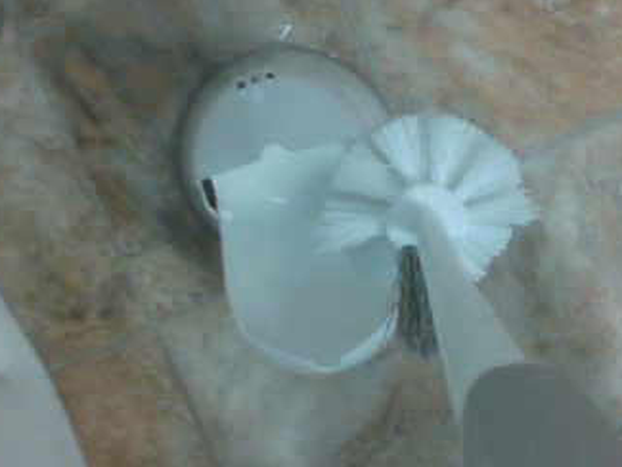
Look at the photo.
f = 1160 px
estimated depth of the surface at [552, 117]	72 centimeters
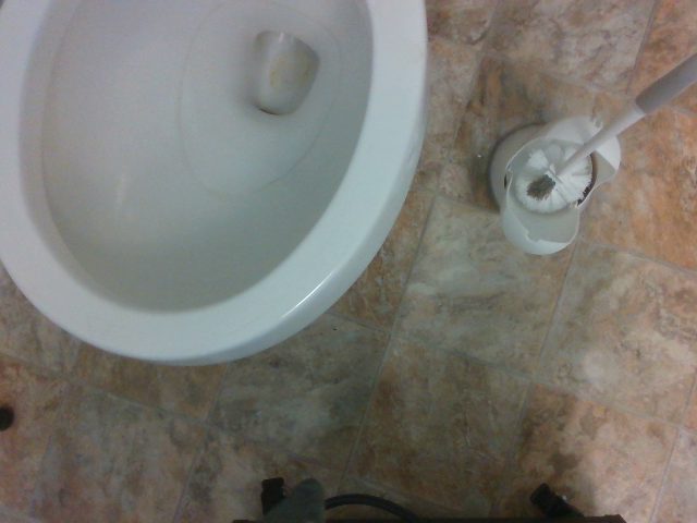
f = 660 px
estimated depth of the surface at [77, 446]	89 centimeters
